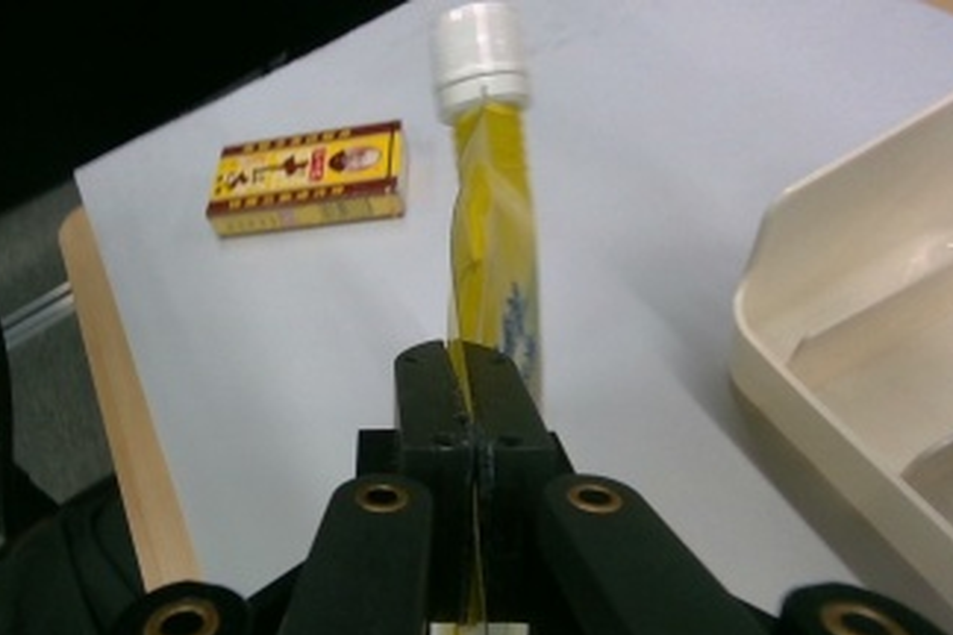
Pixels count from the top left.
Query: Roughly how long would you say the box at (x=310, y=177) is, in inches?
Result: approximately 4.8 inches
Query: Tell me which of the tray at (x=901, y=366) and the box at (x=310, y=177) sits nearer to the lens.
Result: the tray
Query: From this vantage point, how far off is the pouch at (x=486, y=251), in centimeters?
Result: approximately 12.1 centimeters
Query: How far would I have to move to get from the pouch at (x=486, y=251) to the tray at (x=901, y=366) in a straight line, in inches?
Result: approximately 9.5 inches
